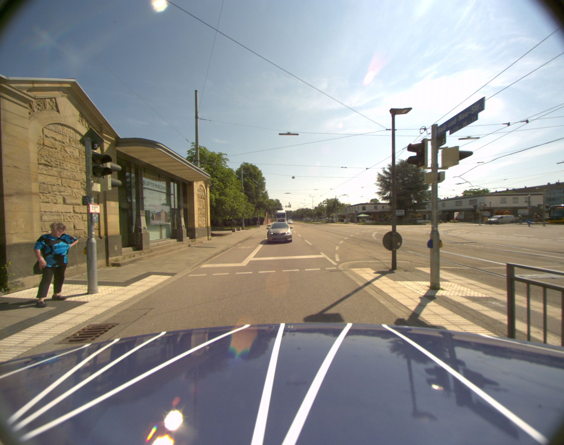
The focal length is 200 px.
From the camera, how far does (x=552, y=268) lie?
6.44 meters

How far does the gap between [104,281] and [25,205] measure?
244cm

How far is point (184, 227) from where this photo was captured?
39.0 feet

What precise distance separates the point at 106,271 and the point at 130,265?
96cm

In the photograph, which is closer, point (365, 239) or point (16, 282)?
point (16, 282)

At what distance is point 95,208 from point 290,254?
735 cm

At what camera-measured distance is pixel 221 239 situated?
17203mm

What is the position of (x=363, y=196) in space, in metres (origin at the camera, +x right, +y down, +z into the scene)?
(13.29, -4.72, 32.78)

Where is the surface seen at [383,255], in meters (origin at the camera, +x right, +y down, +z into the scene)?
(4.45, 1.38, 8.80)

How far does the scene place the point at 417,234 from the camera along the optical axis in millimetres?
19347

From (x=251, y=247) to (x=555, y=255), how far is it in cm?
1435

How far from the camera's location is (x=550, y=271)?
239 inches

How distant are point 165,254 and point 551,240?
24.2 metres

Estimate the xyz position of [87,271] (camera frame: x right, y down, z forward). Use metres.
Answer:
(-5.79, 1.38, 5.85)

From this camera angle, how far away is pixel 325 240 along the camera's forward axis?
1500 centimetres

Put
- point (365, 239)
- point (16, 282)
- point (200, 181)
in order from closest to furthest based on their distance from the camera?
point (16, 282) < point (200, 181) < point (365, 239)

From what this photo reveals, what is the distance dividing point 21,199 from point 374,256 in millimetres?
10988

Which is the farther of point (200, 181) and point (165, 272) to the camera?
point (200, 181)

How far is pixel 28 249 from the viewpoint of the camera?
3.51 m

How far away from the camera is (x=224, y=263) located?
8.15m

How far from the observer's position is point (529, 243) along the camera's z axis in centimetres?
1214

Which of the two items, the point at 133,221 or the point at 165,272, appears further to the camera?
the point at 133,221

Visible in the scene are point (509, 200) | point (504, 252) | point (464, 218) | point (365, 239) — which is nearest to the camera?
point (504, 252)
